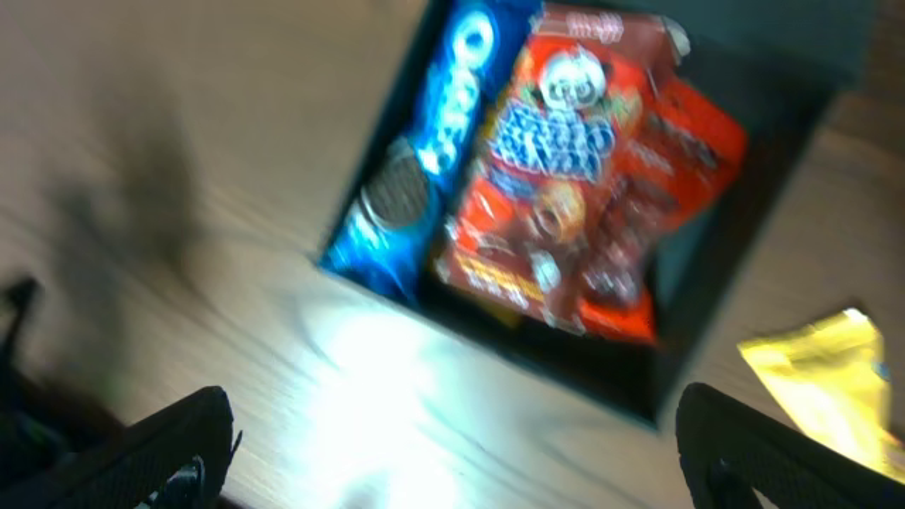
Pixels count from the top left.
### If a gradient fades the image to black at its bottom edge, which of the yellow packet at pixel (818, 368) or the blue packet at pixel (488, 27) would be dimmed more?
the yellow packet

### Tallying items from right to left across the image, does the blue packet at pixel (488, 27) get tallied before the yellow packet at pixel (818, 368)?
no

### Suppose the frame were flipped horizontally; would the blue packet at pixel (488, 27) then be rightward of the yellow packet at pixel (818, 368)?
yes

